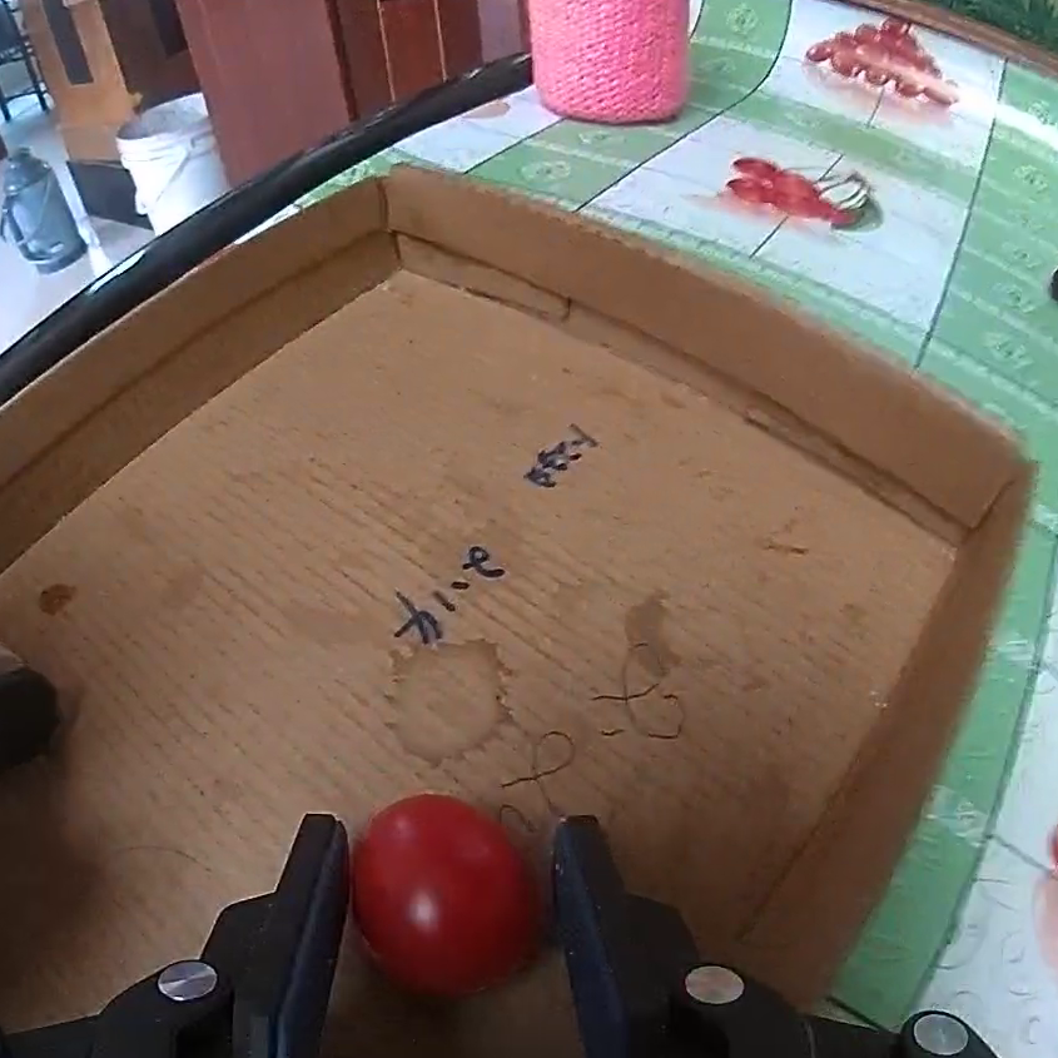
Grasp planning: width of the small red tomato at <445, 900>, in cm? 2.5
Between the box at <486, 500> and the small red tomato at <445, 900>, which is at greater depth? box
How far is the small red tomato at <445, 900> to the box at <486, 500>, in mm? 102
